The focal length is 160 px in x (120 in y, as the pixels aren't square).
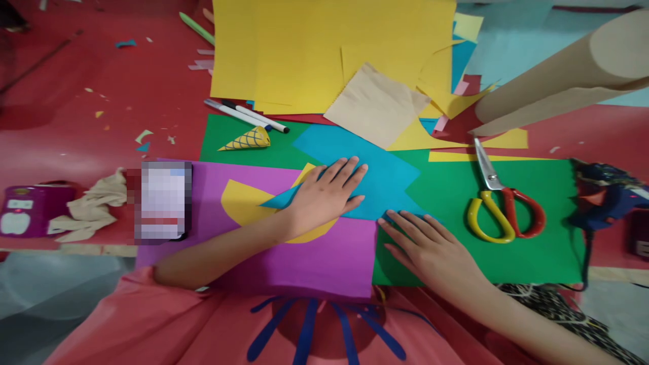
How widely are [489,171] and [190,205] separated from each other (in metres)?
0.499

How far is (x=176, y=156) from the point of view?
267 millimetres

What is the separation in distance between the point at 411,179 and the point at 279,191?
0.716 feet

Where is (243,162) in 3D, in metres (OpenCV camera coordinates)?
(-0.142, -0.048, 0.269)

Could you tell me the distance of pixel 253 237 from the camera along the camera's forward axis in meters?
0.192

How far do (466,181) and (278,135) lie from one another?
330mm

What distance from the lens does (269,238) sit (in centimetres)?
19.7

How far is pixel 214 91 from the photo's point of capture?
0.865 feet

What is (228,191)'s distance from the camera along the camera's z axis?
260mm

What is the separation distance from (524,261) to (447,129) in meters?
0.574

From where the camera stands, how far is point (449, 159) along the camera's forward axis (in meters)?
0.263

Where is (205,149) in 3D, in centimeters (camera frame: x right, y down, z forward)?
(-20.7, -7.7, 26.9)

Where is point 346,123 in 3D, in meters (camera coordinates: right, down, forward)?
(0.030, -0.128, 0.256)

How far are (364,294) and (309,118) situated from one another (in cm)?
37.5

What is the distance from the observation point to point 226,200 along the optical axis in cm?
25.9

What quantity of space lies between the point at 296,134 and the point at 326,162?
8.1 centimetres

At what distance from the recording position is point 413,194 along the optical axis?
260 millimetres

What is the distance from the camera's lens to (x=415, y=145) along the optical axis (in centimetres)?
26.1
